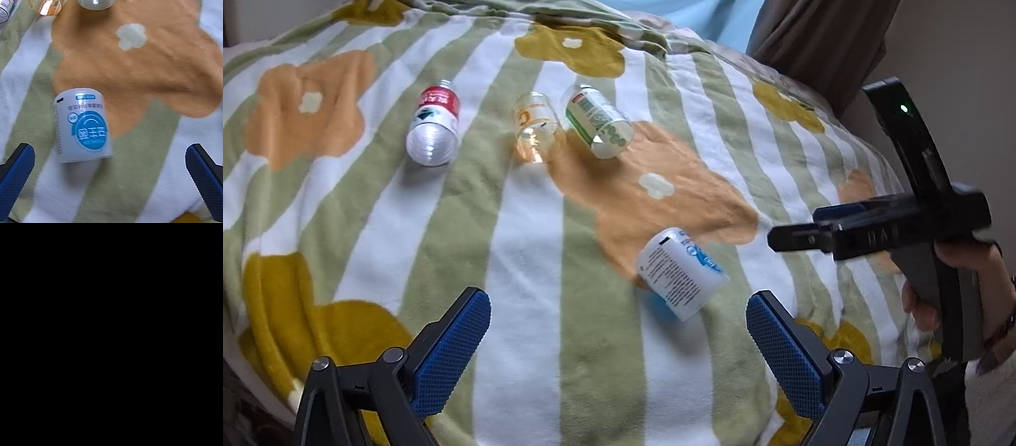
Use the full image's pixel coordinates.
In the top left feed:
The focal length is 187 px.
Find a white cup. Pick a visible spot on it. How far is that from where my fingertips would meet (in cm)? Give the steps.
Where the fingertips would meet: pixel (110, 145), depth ≈ 12.9 cm
White cup: pixel (82, 126), depth ≈ 18.1 cm
Forward = object depth − fingertip depth = 18.1 − 12.9 = 5.2 cm
Right of the fingertips ≈ -2.7 cm
Down from the fingertips ≈ -0.4 cm
Total distance = √(forward² + right² + down²) = √(5.2² + (-2.7)² + (-0.4)²) = 5.9 cm
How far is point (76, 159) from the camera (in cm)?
17.5
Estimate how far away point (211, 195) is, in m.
0.07
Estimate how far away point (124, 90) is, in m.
0.24
